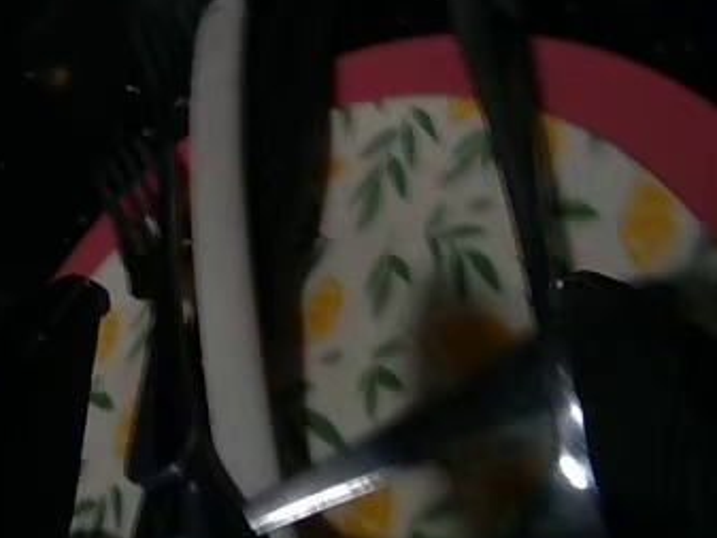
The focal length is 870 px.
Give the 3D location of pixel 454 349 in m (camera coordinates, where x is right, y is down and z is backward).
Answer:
(0.019, 0.016, -0.183)

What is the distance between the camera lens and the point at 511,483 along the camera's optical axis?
0.153 meters

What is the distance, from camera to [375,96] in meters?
0.224

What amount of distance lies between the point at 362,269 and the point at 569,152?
54mm

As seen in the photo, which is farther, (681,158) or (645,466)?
(681,158)

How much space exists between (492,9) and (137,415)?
0.433ft

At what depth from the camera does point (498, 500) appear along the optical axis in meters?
0.156

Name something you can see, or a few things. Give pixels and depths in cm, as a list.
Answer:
- fork [147,230]: 24.4 cm
- white handle [224,230]: 20.6 cm

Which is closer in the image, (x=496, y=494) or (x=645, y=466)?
(x=645, y=466)

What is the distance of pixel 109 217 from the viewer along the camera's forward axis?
259 mm

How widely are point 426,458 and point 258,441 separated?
3.6 cm

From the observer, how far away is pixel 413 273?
0.198 meters

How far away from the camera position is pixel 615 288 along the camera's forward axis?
0.340ft

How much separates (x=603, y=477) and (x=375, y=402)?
0.102 metres

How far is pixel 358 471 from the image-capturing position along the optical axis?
168mm

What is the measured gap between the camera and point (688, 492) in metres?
0.082

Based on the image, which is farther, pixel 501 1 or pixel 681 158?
pixel 501 1

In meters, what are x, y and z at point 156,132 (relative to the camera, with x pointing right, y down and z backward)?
(-0.066, -0.044, -0.273)
